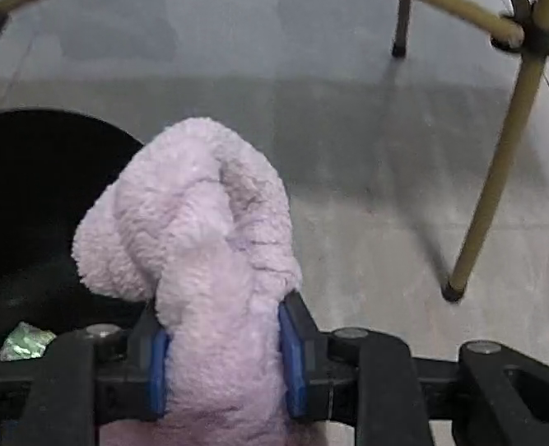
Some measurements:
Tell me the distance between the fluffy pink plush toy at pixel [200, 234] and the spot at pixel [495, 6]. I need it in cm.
104.0 cm
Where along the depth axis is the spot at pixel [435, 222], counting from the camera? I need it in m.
0.675 m
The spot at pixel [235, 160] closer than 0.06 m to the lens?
no
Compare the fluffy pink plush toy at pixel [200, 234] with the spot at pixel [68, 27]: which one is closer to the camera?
the fluffy pink plush toy at pixel [200, 234]
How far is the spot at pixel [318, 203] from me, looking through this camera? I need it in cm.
68.7 cm
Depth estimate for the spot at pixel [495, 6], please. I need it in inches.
39.1 in
